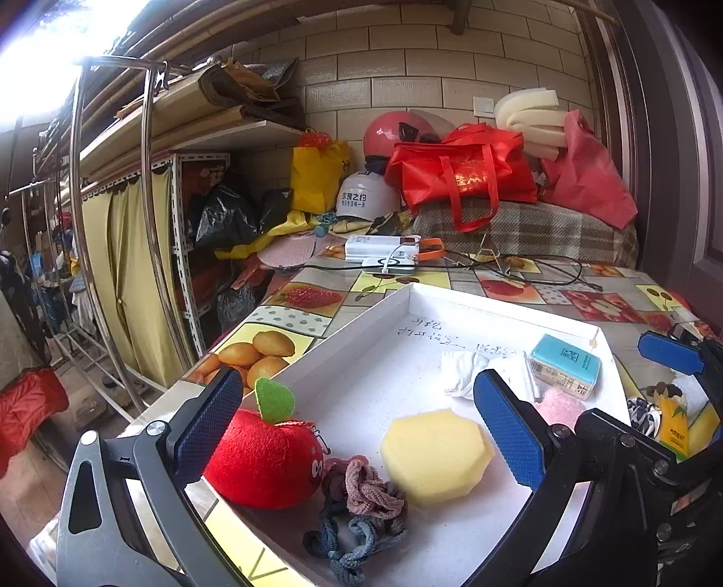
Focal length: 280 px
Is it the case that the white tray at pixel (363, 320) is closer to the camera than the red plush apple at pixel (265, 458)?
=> No.
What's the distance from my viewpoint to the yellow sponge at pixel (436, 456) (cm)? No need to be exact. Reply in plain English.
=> Seen from the camera, the yellow sponge at pixel (436, 456) lies at a depth of 13 cm.
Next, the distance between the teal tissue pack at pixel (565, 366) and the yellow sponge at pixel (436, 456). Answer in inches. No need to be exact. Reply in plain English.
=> The real-world distance between the teal tissue pack at pixel (565, 366) and the yellow sponge at pixel (436, 456) is approximately 6 in.
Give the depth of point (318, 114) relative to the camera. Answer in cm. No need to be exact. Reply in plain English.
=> In camera coordinates, point (318, 114) has a depth of 94 cm.
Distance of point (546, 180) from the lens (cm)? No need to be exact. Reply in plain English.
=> Point (546, 180) lies at roughly 68 cm from the camera.
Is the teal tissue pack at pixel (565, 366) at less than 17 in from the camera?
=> Yes.
